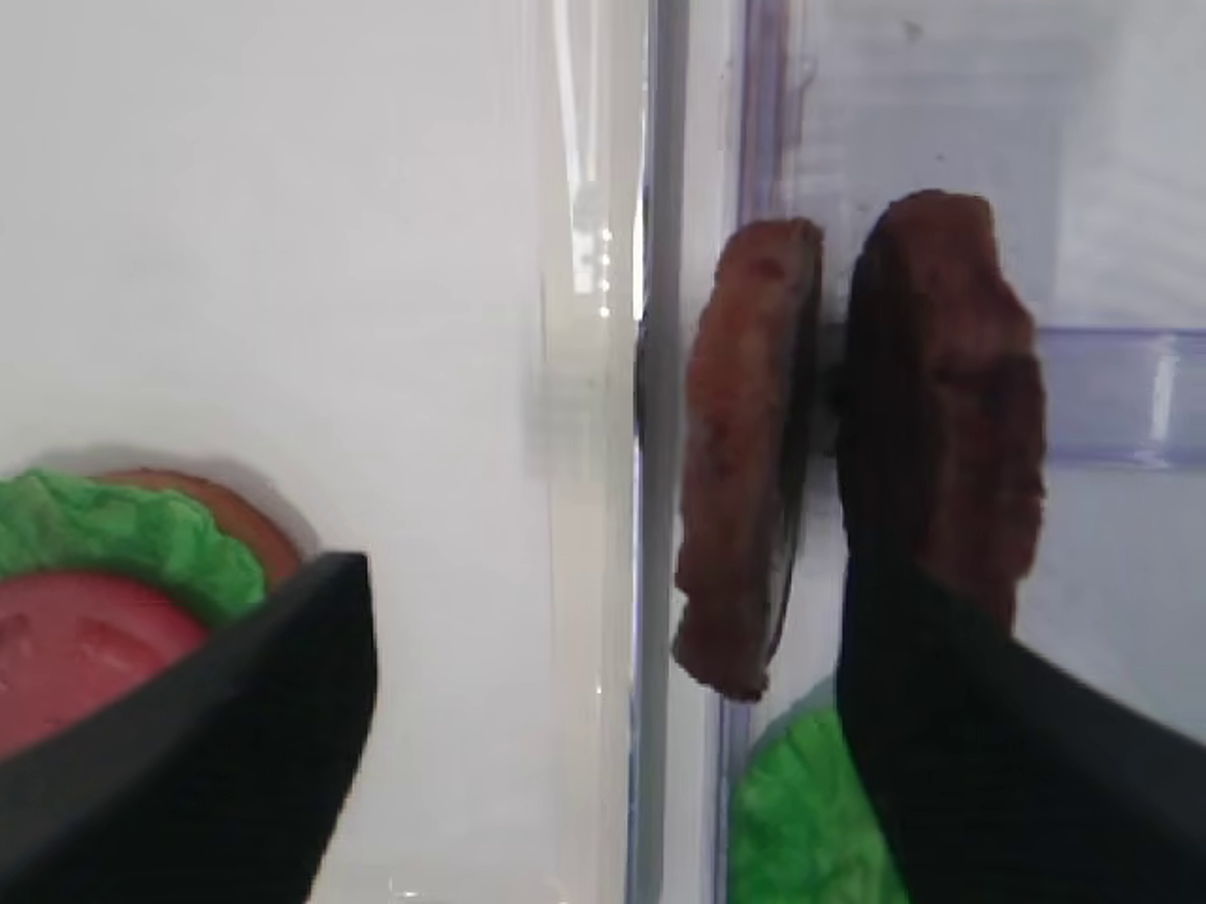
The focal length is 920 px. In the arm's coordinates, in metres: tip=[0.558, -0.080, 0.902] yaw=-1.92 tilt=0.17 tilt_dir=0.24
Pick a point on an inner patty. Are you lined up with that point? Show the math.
Inner patty: at (749, 454)
Going straight down, the gripper lands at: (647, 419)
Offset right in the picture ≈ 0.020 m
Offset up in the picture ≈ 0.016 m (measured parallel to the ground, though from here the point appears below the landing spot)
Picture right, in the arm's axes = (cos(yaw), sin(yaw)) = (cos(-1.92), sin(-1.92)) = (-0.342, -0.940)
Picture up, in the arm's axes = (-sin(yaw), cos(yaw)) = (0.940, -0.342)
Move = offset right * picture right + offset up * picture up = 0.020 * (-0.342, -0.940) + 0.016 * (0.940, -0.342) = (0.008, -0.024) m
Goal = tip + move = (0.558, -0.080) + (0.008, -0.024) = (0.566, -0.104) m
Length of the move = sqrt(0.008^2 + (-0.024)^2) = 0.025 m
Lined up (within 0.02 m)? 0.025 >= 0.02, so no
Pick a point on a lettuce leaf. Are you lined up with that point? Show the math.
Lettuce leaf: at (809, 810)
Going straight down, the gripper lands at: (647, 419)
Offset right in the picture ≈ 0.043 m
Offset up in the picture ≈ -0.096 m
Picture right, in the arm's axes = (cos(yaw), sin(yaw)) = (cos(-1.92), sin(-1.92)) = (-0.342, -0.940)
Picture up, in the arm's axes = (-sin(yaw), cos(yaw)) = (0.940, -0.342)
Move = offset right * picture right + offset up * picture up = 0.043 * (-0.342, -0.940) + (-0.096) * (0.940, -0.342) = (-0.105, -0.008) m
Goal = tip + move = (0.558, -0.080) + (-0.105, -0.008) = (0.453, -0.088) m
Length of the move = sqrt((-0.105)^2 + (-0.008)^2) = 0.105 m
Lined up (within 0.02 m)? 0.105 >= 0.02, so no
